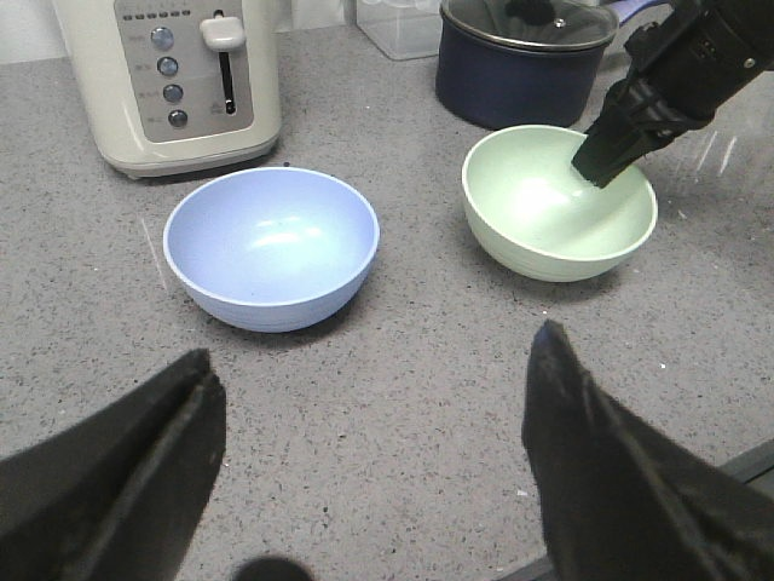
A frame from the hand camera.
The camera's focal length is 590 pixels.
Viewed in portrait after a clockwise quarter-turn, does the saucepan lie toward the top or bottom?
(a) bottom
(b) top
(a) bottom
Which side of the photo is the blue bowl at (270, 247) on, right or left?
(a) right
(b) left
(b) left
